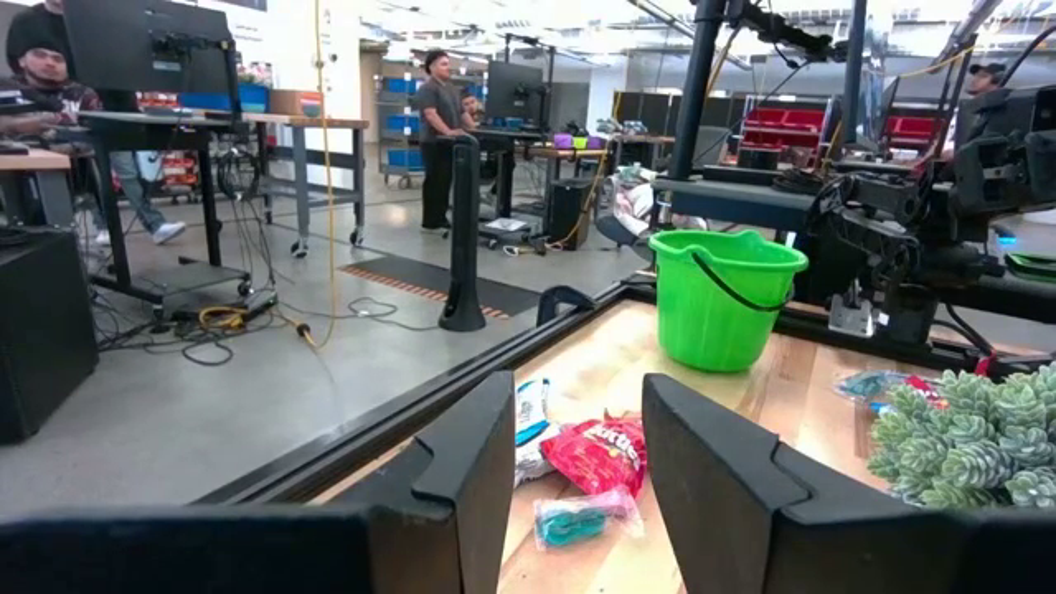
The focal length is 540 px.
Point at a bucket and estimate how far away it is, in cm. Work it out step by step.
Position in the image: (723, 271)
Opposite edges: (656, 302), (787, 299)
Size in the image = sqrt((787 - 656)^2 + (302 - 299)^2) = 131 px
Actual size: about 13.2 cm
Depth = focal length * actual size / size in the image = 540 * 13.2 / 131 = 54.4 cm
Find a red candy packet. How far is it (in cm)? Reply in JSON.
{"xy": [596, 452], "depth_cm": 38.2}
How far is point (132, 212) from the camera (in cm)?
364.5
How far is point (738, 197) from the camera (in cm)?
107.4
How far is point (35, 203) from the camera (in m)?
2.037
